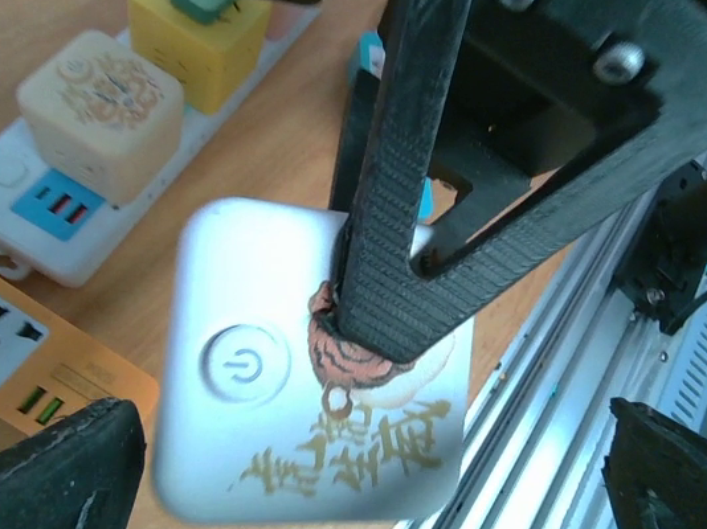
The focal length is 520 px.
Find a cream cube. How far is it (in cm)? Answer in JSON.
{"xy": [97, 98], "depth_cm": 23.9}
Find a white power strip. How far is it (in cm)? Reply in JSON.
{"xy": [3, 218], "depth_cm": 26.0}
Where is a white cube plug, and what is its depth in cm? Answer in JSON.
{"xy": [253, 415], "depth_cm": 8.7}
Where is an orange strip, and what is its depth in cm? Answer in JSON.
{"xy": [41, 370], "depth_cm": 24.0}
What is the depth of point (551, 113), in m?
0.143
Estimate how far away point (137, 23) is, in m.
0.281
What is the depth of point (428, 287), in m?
0.087
